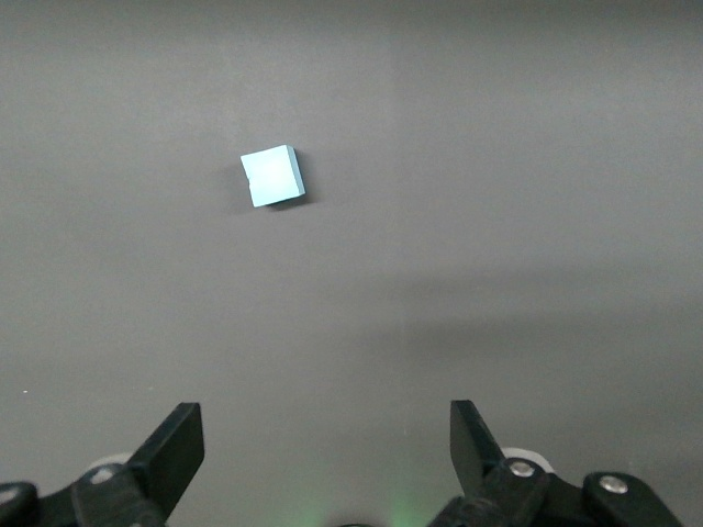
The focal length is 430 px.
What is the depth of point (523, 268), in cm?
60.2
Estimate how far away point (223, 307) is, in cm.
60.8
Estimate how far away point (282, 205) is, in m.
0.579
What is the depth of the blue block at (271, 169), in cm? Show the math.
Actual span ≈ 6.1 cm
Edge pixels: (266, 150), (279, 200)
Span in the image = √((279 - 266)² + (200 - 150)²) = 52 px
Distance = focal length · actual span / span in the image = 430 · 6.1 / 52 = 50.4 cm
